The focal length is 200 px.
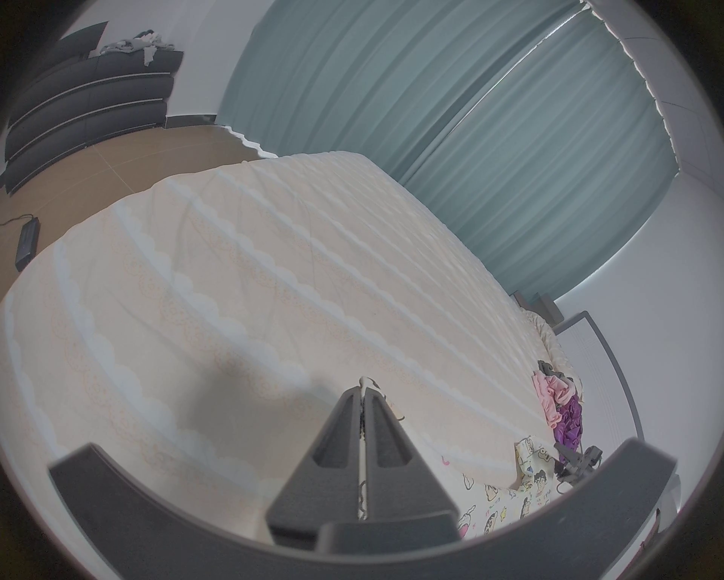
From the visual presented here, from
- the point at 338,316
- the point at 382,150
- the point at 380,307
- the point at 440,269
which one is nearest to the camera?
the point at 338,316

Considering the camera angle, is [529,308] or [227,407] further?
[529,308]

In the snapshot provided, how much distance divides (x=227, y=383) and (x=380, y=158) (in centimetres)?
146.0

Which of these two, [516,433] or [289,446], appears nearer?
[289,446]

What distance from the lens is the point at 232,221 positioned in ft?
0.616

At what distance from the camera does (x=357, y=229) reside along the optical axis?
34.8 cm

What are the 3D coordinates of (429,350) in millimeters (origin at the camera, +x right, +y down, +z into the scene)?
(94, 85, 258)

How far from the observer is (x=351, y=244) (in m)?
0.302

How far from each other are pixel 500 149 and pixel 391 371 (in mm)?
1456

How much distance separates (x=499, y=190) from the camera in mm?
1058

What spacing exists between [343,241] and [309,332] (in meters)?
0.168

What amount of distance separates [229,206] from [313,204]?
0.147 m

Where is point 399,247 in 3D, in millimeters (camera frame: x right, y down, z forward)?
(80, -88, 407)

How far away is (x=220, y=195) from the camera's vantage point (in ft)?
0.646

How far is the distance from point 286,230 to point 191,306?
0.485 feet

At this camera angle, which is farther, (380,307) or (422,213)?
(422,213)

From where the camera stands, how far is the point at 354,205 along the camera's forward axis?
0.405 m

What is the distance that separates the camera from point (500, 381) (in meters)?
0.339

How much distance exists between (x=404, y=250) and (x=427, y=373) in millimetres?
265

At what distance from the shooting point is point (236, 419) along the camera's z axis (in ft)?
0.318

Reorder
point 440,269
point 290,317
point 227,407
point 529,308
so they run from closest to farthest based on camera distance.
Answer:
point 227,407 → point 290,317 → point 440,269 → point 529,308

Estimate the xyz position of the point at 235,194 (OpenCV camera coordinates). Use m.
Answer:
(-0.165, -0.124, 0.213)

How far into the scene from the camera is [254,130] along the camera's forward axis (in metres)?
1.277
